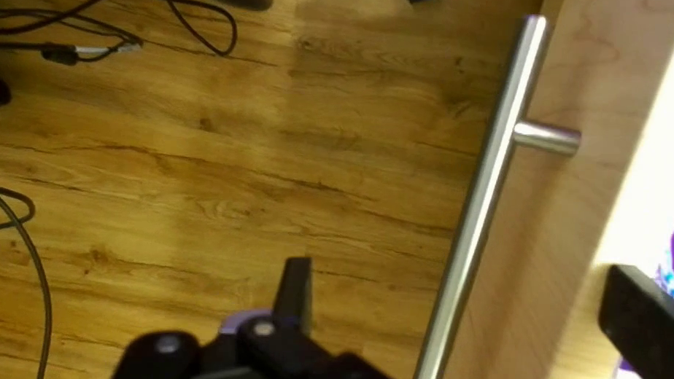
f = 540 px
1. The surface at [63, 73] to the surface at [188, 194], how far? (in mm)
Roughly 302 mm
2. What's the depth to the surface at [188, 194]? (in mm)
Roughly 1036 mm
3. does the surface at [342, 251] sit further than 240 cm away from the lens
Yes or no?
No
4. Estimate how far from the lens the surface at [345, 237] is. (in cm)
Roughly 103 cm
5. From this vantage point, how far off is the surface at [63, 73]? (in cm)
Roughly 100 cm
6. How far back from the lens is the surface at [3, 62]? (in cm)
Roughly 100 cm
